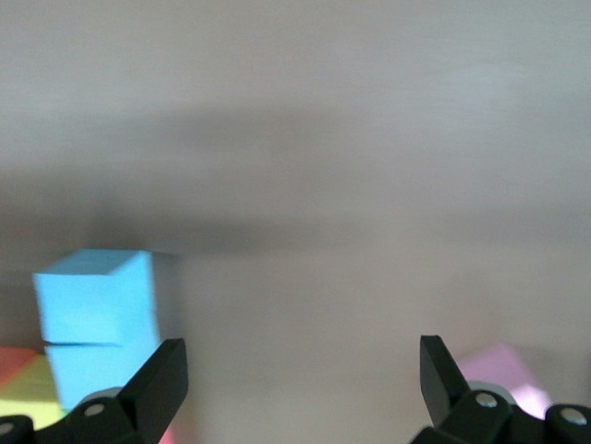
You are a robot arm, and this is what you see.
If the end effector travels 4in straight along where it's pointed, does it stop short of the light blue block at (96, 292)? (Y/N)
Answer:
Y.
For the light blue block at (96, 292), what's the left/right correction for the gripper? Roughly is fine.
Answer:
7in to the left.
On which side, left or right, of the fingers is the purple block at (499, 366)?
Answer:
Right.
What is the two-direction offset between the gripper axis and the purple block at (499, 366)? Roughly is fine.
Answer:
6in to the right and 4in down.
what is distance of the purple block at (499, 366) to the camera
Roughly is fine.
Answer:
14in.
